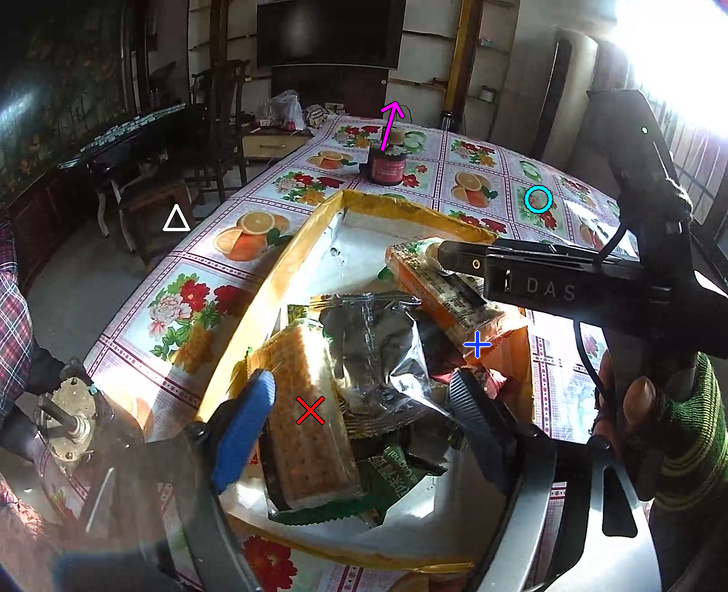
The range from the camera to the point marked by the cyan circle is 39 cm.
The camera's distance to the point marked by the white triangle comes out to 135 cm.
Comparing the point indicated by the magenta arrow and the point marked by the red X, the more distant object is the point indicated by the magenta arrow.
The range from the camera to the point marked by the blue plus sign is 17 cm.
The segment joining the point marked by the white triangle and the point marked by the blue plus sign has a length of 174 cm.
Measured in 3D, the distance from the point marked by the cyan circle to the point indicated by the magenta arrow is 210 cm.
